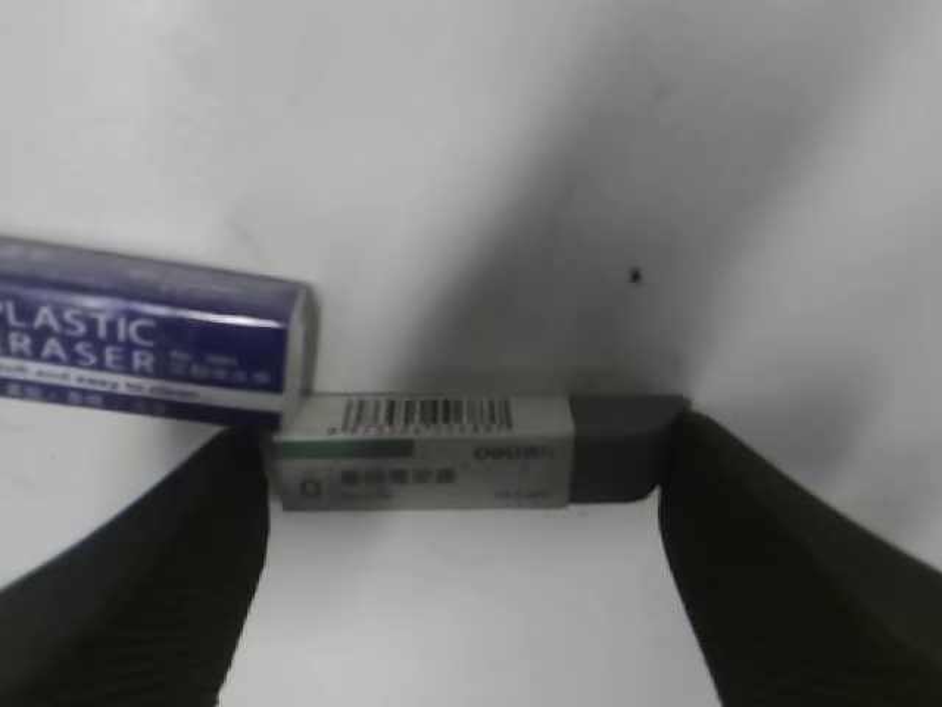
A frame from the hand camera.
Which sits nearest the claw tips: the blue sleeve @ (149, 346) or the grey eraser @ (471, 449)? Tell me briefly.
It would be the grey eraser.
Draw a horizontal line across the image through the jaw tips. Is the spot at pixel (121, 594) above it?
No.
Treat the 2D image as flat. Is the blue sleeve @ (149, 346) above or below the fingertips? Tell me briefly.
The blue sleeve @ (149, 346) appears above the fingertips in the 2D image.
